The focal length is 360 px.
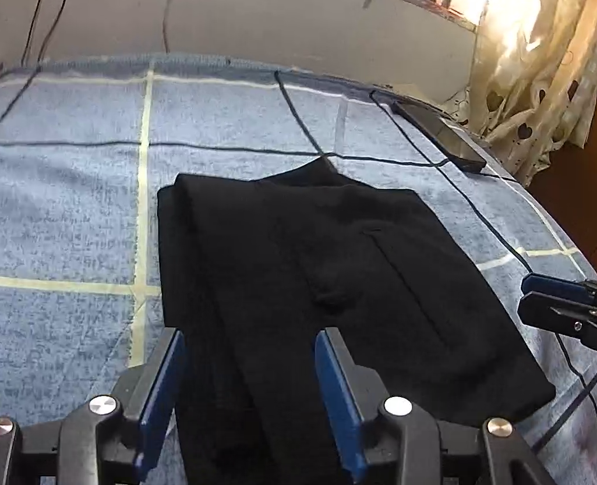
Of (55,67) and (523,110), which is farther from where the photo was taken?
(523,110)

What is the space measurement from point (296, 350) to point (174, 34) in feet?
2.029

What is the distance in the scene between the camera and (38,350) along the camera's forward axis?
0.440 ft

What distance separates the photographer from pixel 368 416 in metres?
0.075

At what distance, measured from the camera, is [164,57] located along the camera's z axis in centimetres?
39.6

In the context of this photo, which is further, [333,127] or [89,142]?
[333,127]

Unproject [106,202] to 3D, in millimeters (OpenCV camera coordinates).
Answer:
(-129, -27, 218)

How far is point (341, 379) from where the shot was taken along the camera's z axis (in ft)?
0.293

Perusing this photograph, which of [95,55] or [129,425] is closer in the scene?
[129,425]

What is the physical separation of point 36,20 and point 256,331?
67.0 centimetres

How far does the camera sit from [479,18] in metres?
0.686

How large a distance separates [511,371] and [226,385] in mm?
179

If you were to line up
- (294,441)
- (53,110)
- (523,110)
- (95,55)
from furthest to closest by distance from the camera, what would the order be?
(523,110), (95,55), (53,110), (294,441)

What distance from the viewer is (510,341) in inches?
8.29

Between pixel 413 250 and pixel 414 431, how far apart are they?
18.6 centimetres

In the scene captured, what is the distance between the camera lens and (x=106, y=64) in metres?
0.368

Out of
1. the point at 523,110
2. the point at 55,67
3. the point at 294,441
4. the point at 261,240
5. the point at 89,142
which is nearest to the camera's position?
the point at 294,441

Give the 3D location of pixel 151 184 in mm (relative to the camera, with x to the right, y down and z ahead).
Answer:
(-106, -43, 245)

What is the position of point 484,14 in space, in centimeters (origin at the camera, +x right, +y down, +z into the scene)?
(48.0, -54.9, 66.5)

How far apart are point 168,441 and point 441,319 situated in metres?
0.160

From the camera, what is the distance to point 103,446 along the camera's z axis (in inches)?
2.30

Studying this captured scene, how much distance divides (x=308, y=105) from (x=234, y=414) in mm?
377

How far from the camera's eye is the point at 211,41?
57.9 cm
